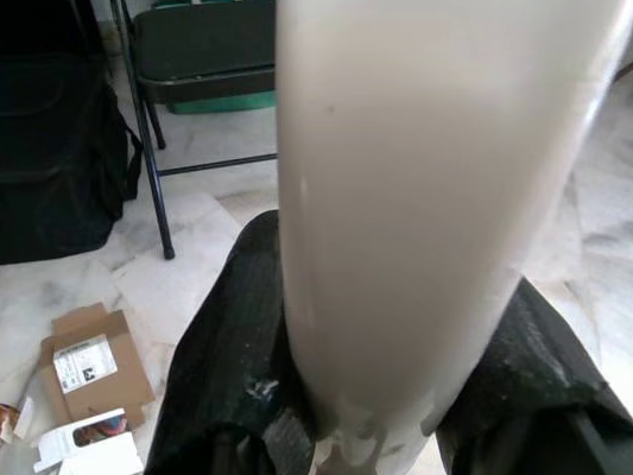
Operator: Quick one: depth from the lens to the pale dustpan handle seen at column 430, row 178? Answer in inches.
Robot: 2.3 inches.
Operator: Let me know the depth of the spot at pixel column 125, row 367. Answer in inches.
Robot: 32.7 inches.
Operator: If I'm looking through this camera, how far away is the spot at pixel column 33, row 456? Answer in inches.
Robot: 28.8 inches.
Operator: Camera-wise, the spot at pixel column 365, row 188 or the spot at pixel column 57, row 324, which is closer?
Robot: The spot at pixel column 365, row 188.
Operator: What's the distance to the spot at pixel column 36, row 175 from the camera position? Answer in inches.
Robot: 34.4 inches.
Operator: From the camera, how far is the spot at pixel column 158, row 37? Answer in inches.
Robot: 35.3 inches.
